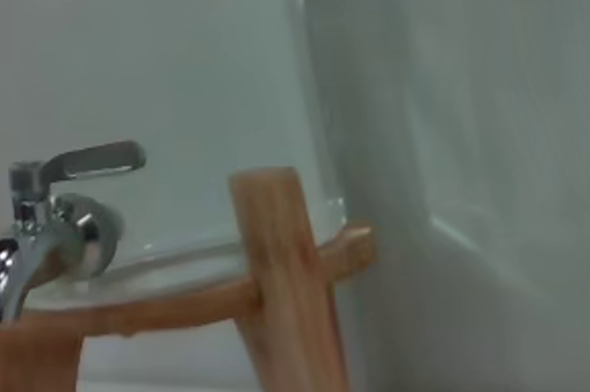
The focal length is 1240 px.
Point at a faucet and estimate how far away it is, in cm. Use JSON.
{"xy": [64, 234], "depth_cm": 46.4}
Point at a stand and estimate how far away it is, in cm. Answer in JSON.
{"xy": [13, 374], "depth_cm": 54.1}
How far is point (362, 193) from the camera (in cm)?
63.4
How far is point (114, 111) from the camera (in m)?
0.468
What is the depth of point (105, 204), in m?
0.477
